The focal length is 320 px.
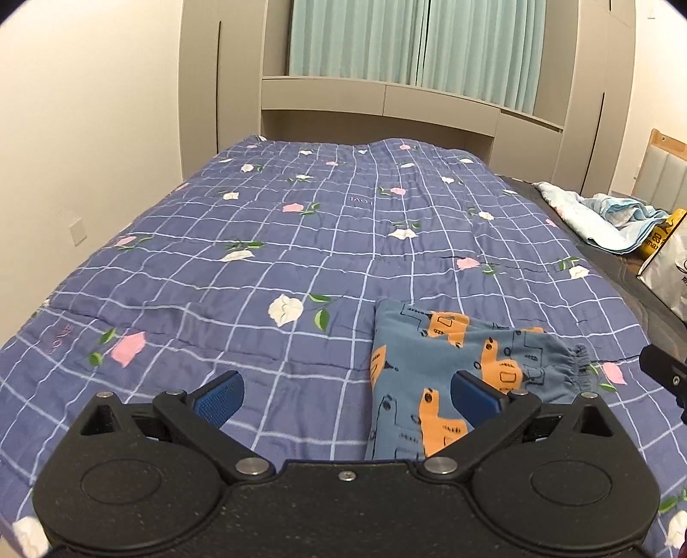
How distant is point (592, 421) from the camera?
7.2 centimetres

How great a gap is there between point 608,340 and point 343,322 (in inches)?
16.27

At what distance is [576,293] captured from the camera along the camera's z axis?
45.9 cm

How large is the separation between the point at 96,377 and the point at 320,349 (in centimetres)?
26.5

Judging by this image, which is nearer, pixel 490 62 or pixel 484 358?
pixel 484 358

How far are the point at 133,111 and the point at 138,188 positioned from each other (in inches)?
17.63

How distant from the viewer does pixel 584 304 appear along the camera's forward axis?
0.433m

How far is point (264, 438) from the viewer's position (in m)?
0.254

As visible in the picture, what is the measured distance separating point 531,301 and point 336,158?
2.906 feet

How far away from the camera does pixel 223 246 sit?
517mm

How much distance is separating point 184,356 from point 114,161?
1.525 meters

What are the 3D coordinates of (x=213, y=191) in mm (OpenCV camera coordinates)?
(-343, -266, 742)

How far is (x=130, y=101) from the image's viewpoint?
116.2 cm

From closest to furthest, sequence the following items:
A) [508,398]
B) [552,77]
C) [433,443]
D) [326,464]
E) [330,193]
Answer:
[326,464] < [508,398] < [433,443] < [330,193] < [552,77]

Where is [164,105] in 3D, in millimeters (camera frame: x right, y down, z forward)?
(-1114, -1158, 1465)

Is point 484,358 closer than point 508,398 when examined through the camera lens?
No

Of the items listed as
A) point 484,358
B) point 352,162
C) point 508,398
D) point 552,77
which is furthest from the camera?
point 552,77

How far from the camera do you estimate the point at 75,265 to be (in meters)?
1.065

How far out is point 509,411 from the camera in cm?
8.0

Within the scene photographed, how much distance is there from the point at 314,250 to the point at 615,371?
0.511m

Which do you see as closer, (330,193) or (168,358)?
(168,358)

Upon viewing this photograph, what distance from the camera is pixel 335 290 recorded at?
437mm

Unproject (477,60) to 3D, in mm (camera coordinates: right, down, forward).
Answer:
(945, -1710, 1731)
